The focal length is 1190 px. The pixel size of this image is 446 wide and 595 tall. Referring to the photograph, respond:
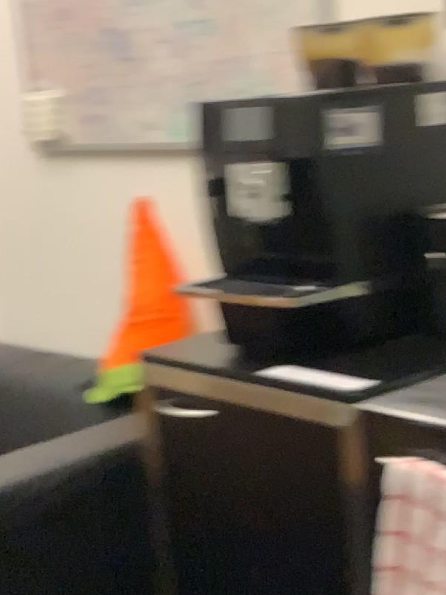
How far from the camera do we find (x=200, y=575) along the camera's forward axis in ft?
6.84

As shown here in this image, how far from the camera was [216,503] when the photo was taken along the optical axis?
6.52ft

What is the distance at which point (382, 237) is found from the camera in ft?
7.14

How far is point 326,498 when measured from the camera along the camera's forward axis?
1886 millimetres

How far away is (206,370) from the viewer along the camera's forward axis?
2029 mm

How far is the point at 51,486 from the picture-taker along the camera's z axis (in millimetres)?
2271

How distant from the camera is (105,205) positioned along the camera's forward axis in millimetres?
3179

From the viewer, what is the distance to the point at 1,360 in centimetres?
343

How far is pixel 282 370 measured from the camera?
1.93 metres
